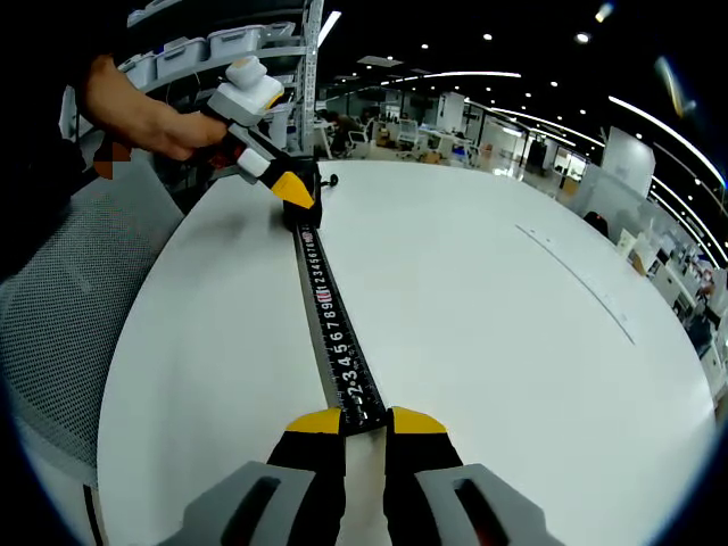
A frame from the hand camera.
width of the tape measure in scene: 1.1 in
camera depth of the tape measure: 5.6 in
